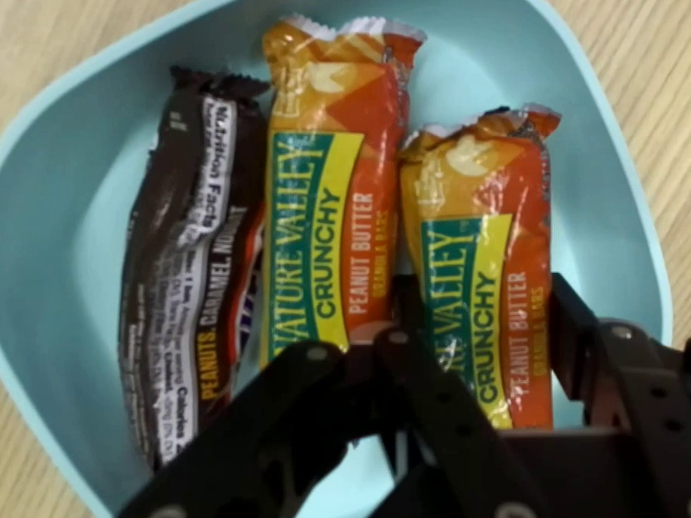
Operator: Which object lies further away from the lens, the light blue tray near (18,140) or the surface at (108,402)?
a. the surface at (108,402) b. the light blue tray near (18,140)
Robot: a
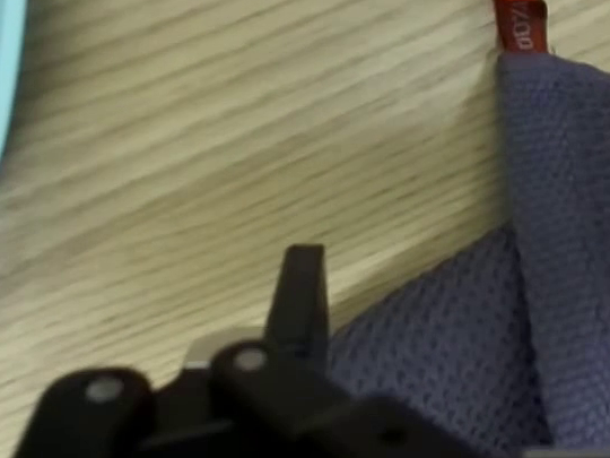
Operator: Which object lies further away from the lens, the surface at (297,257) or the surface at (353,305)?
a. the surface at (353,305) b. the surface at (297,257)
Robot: a
